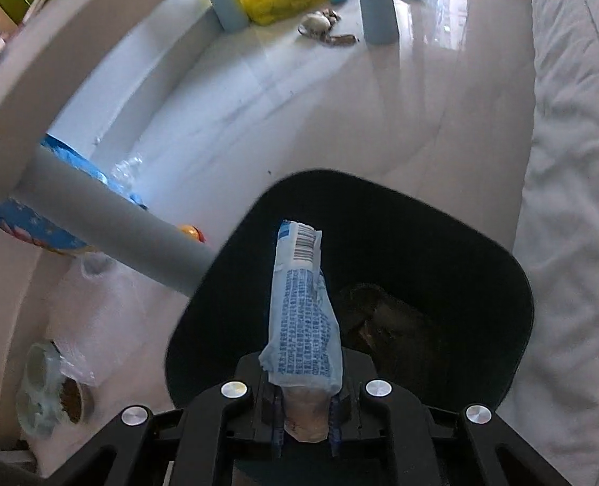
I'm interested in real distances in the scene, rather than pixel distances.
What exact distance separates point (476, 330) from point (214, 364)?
0.793 ft

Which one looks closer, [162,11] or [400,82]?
[400,82]

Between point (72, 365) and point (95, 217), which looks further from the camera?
point (72, 365)

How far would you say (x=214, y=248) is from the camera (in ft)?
1.903

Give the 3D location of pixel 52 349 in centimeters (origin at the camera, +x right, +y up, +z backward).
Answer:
(-59.4, -25.7, -58.7)

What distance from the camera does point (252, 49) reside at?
2.491 ft

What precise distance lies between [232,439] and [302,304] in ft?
0.145

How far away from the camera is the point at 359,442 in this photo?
0.065 m

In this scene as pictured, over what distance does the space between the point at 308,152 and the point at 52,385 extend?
2.585ft

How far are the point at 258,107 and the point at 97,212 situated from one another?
51.9 cm

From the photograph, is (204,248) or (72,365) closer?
(204,248)

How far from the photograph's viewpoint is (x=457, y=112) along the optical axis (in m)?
0.540

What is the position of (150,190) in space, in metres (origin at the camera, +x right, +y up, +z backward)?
(-0.339, 0.118, -0.682)

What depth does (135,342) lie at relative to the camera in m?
0.555

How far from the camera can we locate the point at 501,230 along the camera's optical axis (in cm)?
44.9

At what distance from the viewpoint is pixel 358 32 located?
679 mm

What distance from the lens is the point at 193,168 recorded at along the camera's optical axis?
0.664 metres

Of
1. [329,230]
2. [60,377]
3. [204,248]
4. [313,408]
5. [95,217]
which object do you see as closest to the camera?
[313,408]

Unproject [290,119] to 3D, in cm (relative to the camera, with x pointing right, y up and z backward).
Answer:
(-1.8, 25.3, -63.5)

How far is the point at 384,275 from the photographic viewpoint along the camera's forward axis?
0.394 m

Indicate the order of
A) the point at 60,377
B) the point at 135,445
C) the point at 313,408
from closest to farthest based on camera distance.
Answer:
the point at 135,445, the point at 313,408, the point at 60,377

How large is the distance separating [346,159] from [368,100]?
0.489 feet

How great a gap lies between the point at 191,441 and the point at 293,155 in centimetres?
58.1
